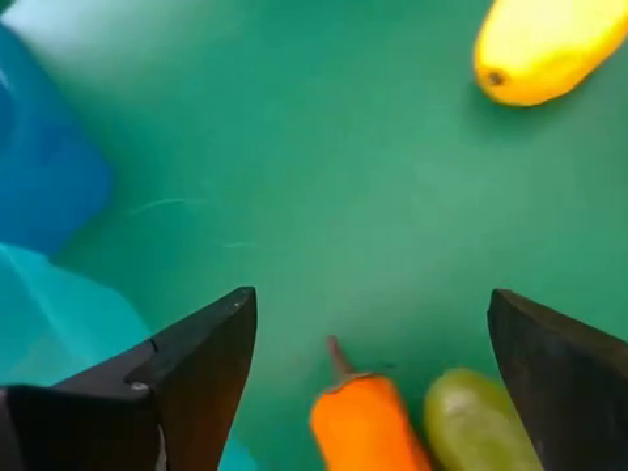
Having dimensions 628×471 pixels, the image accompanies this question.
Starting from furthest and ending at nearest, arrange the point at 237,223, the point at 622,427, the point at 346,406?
the point at 237,223
the point at 346,406
the point at 622,427

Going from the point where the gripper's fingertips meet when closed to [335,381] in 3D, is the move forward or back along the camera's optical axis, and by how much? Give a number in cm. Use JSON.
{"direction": "forward", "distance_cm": 8.1}

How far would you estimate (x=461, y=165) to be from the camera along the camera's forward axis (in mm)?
202

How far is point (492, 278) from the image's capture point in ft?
0.611

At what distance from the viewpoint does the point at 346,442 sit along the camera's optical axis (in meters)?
0.165

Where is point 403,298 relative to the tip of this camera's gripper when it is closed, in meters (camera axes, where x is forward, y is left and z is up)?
(0.083, -0.028, -0.009)

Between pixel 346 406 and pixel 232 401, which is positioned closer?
pixel 232 401

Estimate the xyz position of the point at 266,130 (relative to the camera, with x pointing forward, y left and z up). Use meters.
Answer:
(0.230, 0.026, 0.057)

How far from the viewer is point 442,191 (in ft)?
0.659

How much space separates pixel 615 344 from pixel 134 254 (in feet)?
0.711

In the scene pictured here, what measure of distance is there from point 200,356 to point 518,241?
15.9cm

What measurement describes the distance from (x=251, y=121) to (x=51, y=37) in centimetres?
16.1

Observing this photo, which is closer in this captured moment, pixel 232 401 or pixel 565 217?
pixel 232 401

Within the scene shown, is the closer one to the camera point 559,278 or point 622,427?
point 622,427

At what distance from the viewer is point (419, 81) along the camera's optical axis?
219 mm

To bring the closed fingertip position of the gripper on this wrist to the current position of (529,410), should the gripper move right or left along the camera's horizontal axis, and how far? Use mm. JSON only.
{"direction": "right", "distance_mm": 31}

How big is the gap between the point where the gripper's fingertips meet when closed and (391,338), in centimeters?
8.7

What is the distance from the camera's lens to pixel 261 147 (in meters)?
0.228

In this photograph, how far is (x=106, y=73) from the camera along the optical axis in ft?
0.866

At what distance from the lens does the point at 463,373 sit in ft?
0.545

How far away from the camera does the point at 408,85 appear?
0.720 feet

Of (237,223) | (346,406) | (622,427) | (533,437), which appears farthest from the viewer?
(237,223)

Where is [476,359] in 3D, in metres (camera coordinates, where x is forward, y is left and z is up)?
(0.180, -0.071, -0.054)

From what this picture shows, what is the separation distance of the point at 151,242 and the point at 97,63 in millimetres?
128

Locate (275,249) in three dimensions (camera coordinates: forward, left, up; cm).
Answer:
(21.2, 1.9, -0.7)

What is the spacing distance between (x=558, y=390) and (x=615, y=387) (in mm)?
15

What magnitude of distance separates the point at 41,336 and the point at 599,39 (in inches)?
11.32
